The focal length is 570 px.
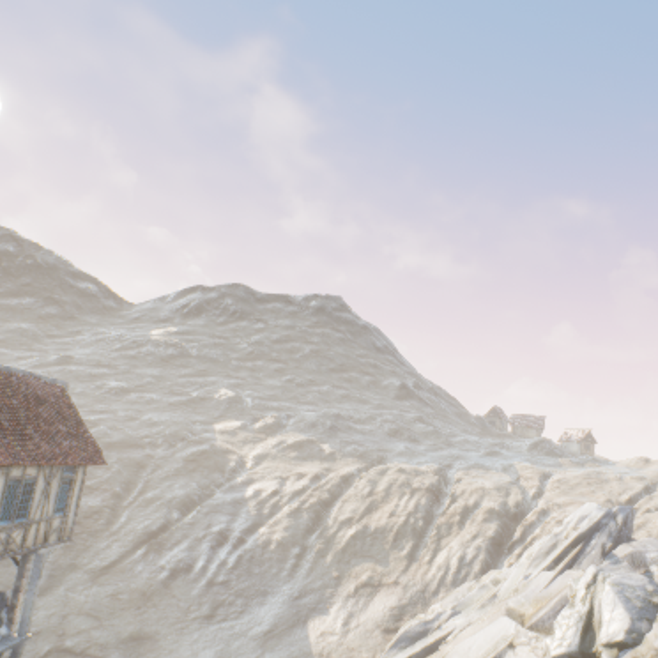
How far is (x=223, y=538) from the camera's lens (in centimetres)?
4522

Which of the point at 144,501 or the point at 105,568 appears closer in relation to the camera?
the point at 105,568

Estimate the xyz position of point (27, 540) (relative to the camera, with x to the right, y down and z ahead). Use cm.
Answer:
(-980, 717, 2037)

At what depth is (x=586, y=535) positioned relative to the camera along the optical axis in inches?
1180

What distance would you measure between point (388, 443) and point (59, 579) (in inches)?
1641

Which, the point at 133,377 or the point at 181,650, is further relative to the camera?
the point at 133,377

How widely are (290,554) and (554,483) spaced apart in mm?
28402

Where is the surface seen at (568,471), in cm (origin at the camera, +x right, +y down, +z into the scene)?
(2729, 1638, 5989)

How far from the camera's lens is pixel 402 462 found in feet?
209

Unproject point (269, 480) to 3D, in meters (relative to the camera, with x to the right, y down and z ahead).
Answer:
(-5.39, 15.00, 55.98)

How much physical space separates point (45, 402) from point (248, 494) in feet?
106

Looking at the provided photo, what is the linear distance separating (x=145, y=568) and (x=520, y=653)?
27007 mm

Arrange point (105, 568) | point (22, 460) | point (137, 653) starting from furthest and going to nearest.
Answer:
point (105, 568)
point (137, 653)
point (22, 460)

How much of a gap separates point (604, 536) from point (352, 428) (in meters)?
48.4

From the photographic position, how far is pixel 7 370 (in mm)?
21947

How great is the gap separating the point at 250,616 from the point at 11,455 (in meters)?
24.5

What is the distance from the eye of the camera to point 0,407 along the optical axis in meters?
20.0

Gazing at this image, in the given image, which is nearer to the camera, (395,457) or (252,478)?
(252,478)

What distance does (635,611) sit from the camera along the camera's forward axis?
2163cm

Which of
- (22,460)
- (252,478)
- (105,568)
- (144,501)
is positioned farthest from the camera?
(252,478)

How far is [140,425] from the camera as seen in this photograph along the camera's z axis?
66.5 metres

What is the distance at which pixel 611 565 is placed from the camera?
2575cm

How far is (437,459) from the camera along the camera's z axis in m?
67.7
